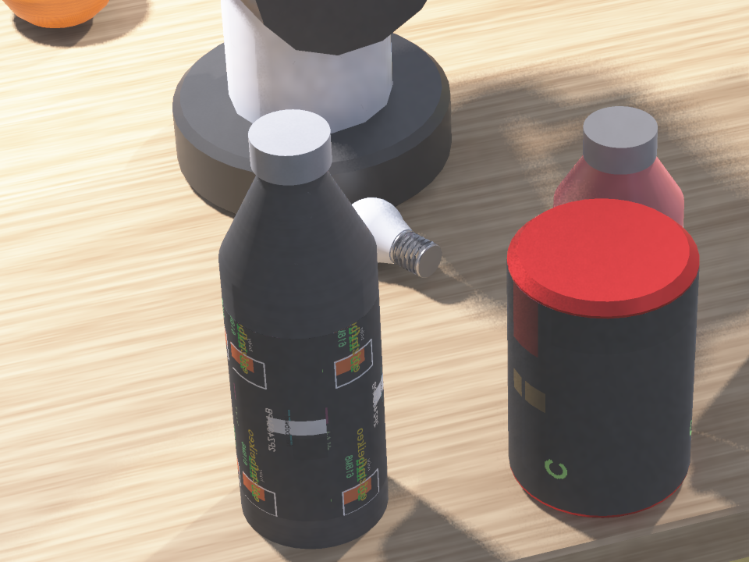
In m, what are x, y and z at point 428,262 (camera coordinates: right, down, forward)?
(0.024, -0.008, 1.147)

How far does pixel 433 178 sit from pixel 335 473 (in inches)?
9.79

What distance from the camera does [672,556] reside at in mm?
1039

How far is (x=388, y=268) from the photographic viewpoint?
116.9cm

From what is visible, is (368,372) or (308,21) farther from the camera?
(308,21)

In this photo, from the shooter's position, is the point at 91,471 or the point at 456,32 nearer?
the point at 91,471

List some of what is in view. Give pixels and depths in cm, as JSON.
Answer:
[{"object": "can", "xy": [601, 356], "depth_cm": 97.7}]

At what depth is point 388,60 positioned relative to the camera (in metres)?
1.207

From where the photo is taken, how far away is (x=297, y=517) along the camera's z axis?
3.331 ft

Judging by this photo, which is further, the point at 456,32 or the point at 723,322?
the point at 456,32

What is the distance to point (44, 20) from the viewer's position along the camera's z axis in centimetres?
132.2

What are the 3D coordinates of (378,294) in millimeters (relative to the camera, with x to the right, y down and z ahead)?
(1, 5, 980)

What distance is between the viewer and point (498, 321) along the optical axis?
1136mm

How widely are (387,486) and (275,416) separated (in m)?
0.077

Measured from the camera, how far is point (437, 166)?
1.216m

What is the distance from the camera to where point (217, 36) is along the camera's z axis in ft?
4.370

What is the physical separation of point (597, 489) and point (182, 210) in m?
0.286

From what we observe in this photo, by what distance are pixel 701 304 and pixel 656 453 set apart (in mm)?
142
